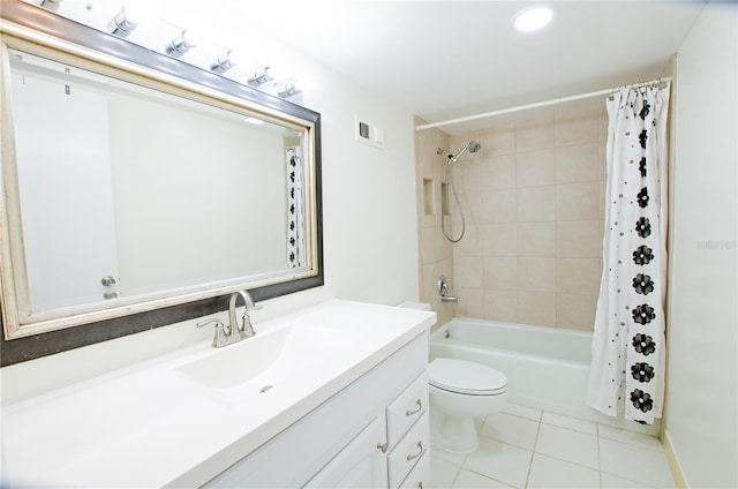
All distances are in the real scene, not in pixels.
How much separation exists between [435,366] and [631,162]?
1670 millimetres

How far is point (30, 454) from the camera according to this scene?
0.56 metres

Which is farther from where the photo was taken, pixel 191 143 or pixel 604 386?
pixel 604 386

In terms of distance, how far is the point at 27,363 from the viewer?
0.74 metres

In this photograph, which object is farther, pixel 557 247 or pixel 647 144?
pixel 557 247

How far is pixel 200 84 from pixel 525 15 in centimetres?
130

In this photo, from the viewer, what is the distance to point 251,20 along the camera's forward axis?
1.28 metres

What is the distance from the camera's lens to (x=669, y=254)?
5.80ft

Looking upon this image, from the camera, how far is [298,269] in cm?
149

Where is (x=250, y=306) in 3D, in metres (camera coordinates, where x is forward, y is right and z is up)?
(1.10, -0.40, -0.21)

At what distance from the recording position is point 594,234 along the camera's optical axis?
8.45 feet

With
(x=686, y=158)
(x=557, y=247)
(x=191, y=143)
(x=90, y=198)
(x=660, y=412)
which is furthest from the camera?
(x=557, y=247)

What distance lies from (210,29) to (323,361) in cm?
121

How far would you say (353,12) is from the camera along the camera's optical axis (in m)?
1.27

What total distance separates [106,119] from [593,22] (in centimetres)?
188

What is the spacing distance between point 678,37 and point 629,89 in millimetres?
360

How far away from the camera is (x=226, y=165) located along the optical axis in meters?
1.27

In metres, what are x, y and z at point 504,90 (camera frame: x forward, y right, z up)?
(2.10, 0.88, 1.00)

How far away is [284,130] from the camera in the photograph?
1.45m

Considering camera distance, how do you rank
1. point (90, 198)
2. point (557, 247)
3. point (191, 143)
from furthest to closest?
1. point (557, 247)
2. point (191, 143)
3. point (90, 198)

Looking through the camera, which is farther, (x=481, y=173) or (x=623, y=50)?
(x=481, y=173)

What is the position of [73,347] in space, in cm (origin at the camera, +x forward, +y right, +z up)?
(80, -73, -26)

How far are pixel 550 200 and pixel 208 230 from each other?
8.62 feet
